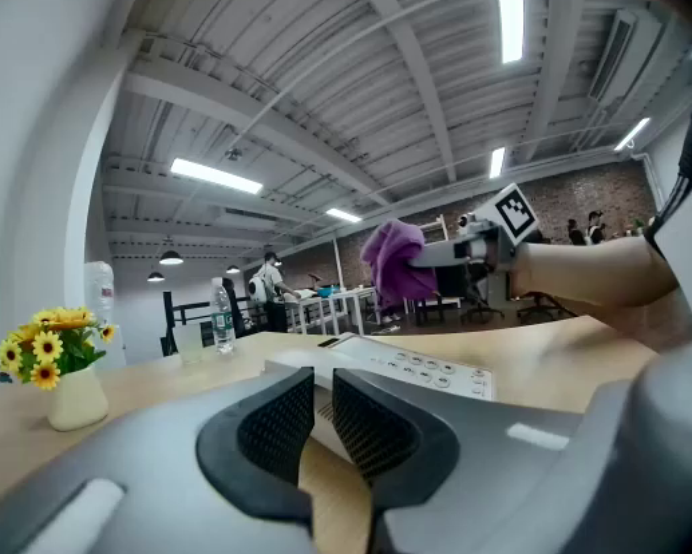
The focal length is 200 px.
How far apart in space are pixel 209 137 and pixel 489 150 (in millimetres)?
4941

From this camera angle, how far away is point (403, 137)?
2.937 m

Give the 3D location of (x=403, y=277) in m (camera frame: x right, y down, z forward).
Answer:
(0.080, 0.001, 0.279)

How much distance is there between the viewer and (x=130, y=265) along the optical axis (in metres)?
3.523

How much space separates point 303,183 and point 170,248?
4166mm

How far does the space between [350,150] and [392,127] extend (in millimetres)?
794

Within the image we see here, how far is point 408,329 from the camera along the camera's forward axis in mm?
3384

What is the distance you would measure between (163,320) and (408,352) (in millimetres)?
6260

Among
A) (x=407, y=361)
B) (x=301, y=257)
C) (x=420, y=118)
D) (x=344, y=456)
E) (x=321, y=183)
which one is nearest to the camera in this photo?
(x=344, y=456)

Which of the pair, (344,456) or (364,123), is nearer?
(344,456)

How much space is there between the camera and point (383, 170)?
12.638ft

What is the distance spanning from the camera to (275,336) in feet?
2.262

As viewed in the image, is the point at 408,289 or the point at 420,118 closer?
the point at 408,289

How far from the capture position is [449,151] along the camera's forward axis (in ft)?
10.214

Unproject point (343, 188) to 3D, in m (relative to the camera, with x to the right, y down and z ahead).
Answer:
(-0.029, -1.925, 4.161)

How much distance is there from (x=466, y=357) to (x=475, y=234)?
212 millimetres

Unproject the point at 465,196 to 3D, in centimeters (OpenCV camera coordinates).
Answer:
(294.5, -195.2, 448.4)

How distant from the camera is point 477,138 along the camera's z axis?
3006 mm

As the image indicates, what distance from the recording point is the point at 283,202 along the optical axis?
4.284m

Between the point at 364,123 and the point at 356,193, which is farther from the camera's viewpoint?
the point at 356,193

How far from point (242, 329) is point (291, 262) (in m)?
3.730

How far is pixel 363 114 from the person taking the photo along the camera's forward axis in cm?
236.8

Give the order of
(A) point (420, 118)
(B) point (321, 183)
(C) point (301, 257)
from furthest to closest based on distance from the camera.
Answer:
(C) point (301, 257) → (B) point (321, 183) → (A) point (420, 118)
